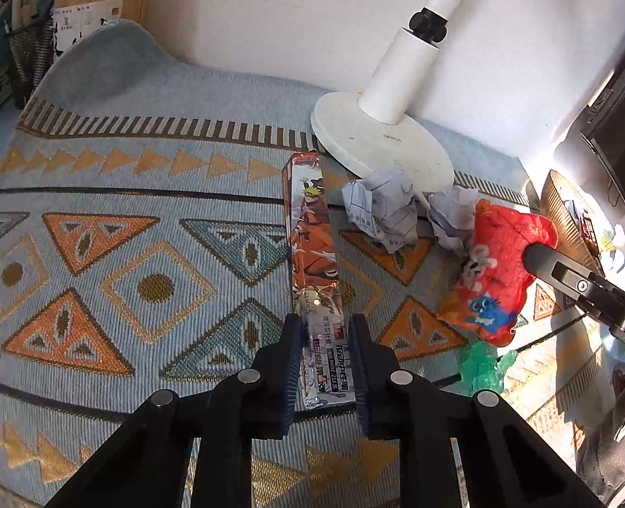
Input: What's the depth to pixel <213, 163>, in mm?
Output: 181 millimeters
Input: What's the depth to pixel <177, 250>, in mm?
Output: 140 millimeters
Input: What's the depth to pixel <522, 241>, in mm?
Output: 125 millimeters
Input: What's the depth to pixel <115, 311>, in mm?
Output: 111 millimeters
Input: What's the depth to pixel <365, 175>, in mm?
Output: 211 millimeters
Input: What's the depth to pixel <344, 38>, in mm?
Output: 245 millimeters
Input: So how far is pixel <503, 89> from pixel <365, 175>, in mm?
Output: 309 millimeters
Input: From this vantage point, how far off is pixel <503, 89>, in mm?
Output: 297 millimeters
